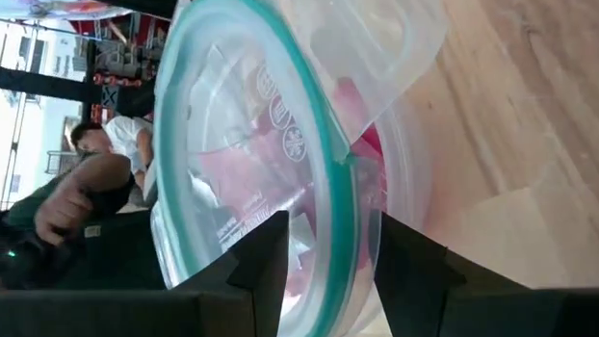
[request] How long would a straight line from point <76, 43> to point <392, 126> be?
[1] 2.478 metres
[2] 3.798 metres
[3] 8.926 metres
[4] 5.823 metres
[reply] 2
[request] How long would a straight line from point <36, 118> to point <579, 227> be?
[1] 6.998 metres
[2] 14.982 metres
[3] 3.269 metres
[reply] 3
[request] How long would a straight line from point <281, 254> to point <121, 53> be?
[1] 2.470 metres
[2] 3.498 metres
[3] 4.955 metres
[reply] 2
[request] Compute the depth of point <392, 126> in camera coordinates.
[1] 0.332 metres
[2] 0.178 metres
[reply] 2
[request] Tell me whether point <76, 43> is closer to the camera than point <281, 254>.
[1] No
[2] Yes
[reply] 1
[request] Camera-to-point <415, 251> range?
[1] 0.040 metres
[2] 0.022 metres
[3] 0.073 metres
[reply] 3
